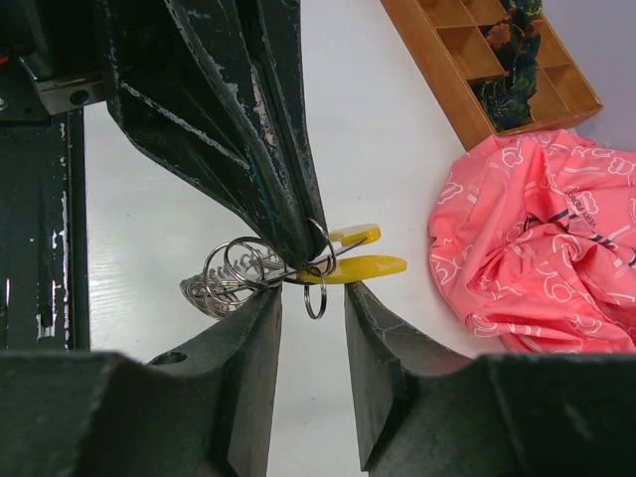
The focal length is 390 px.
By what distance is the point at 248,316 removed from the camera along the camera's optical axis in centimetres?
10.2

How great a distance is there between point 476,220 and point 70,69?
38.6 cm

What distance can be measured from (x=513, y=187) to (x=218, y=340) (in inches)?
16.79

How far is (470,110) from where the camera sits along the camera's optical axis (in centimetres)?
49.1

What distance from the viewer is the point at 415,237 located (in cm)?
44.0

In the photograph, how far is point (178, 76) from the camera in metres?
0.119

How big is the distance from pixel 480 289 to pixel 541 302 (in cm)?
6.0

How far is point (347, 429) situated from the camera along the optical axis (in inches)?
13.46

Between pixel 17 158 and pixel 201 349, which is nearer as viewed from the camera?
pixel 201 349

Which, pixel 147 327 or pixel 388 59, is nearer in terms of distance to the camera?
pixel 147 327

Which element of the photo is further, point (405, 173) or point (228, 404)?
point (405, 173)

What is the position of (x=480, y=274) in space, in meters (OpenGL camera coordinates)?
(0.173, -0.037, -0.410)

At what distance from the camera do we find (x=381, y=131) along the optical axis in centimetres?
47.7

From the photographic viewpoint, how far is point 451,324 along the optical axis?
16.37 inches

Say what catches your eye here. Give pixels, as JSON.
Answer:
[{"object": "small split ring", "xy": [315, 298]}]

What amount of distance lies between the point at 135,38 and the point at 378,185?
0.359m

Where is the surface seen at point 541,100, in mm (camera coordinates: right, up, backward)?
(325, 202, -560)

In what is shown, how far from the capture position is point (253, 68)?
0.104 m
